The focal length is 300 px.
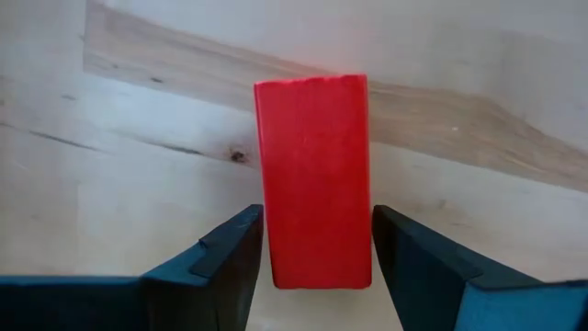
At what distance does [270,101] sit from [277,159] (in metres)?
0.016

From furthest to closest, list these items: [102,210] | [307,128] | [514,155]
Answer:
[102,210] > [514,155] > [307,128]

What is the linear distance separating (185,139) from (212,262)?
0.066 meters

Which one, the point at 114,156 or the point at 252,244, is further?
the point at 114,156

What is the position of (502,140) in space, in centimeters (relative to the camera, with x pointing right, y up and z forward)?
(7.1, 1.0, 10.2)

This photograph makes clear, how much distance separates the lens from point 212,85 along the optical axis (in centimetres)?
11.0

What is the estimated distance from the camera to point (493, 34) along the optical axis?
95 millimetres

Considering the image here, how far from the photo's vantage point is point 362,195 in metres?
0.083

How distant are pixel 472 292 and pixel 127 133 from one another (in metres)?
0.125

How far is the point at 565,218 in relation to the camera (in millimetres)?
105

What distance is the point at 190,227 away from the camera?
0.124m

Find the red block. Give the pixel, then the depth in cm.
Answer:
(314, 179), 8.3 cm

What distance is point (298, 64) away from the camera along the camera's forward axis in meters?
0.105

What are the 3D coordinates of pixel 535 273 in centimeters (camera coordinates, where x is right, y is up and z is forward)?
(8.9, -3.9, 11.0)

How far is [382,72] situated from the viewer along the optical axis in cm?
10.2

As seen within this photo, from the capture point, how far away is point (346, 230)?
85 mm

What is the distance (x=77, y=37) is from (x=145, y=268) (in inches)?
3.86

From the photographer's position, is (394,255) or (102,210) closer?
(394,255)
